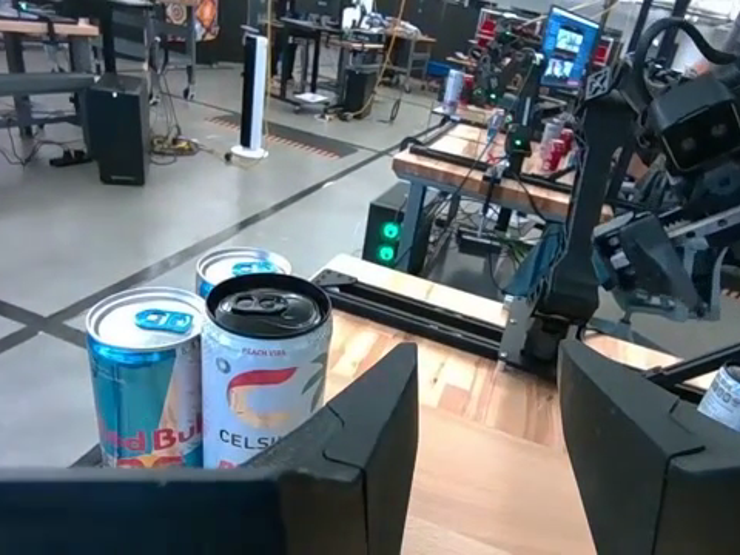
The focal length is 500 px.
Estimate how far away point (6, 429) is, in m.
1.475
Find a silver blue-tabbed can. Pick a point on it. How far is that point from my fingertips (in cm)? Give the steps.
Where the fingertips would meet: pixel (487, 369), depth ≈ 11.0 cm
Silver blue-tabbed can: pixel (227, 262), depth ≈ 29.2 cm
Forward = object depth − fingertip depth = 29.2 − 11.0 = 18.2 cm
Right of the fingertips ≈ -13.5 cm
Down from the fingertips ≈ -3.0 cm
Distance = √(forward² + right² + down²) = √(18.2² + (-13.5)² + (-3.0)²) = 22.9 cm
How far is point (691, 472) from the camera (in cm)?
5.7
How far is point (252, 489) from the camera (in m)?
0.035
